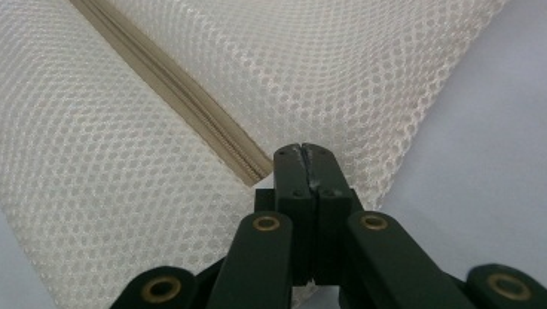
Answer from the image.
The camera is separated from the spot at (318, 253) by 0.074 m.
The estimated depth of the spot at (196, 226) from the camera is 0.089 m.
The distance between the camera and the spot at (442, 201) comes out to 0.105 m.
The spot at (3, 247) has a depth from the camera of 0.108 m.
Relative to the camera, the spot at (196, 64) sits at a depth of 0.125 m.
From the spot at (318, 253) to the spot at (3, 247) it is 0.106 m.
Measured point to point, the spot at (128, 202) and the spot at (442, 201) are 0.099 m apart.
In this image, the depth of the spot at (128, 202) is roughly 0.095 m.
